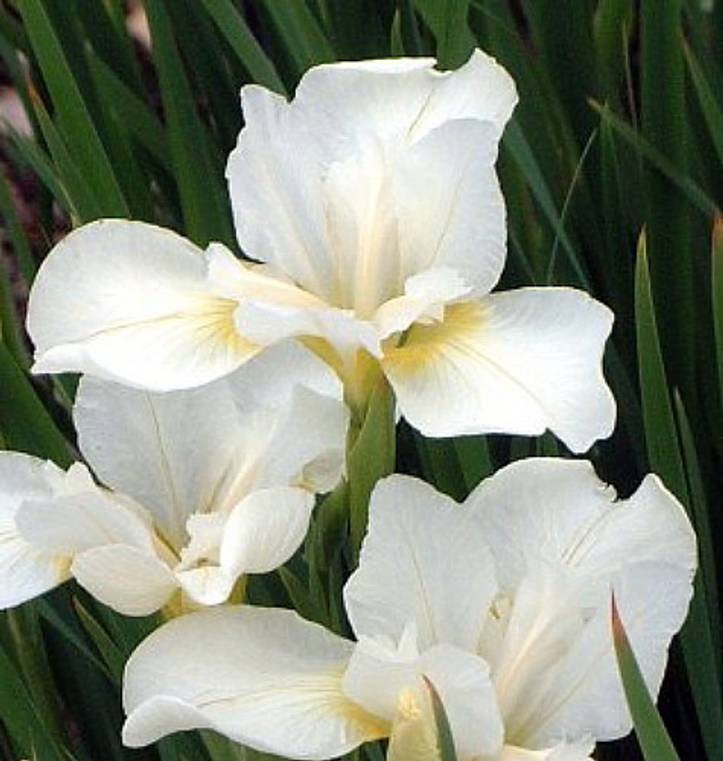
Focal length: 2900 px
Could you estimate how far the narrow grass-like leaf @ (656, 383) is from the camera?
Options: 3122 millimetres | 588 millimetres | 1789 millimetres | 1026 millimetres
588 millimetres

